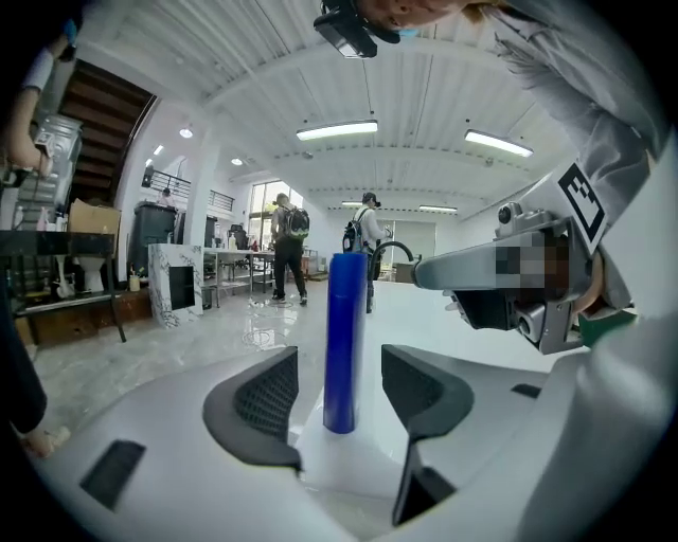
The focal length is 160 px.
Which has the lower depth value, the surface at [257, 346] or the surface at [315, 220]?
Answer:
surface at [257, 346]
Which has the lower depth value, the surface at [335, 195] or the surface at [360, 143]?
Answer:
surface at [360, 143]
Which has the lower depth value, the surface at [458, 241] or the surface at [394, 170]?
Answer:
surface at [394, 170]
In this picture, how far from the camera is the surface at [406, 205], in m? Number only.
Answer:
4.67
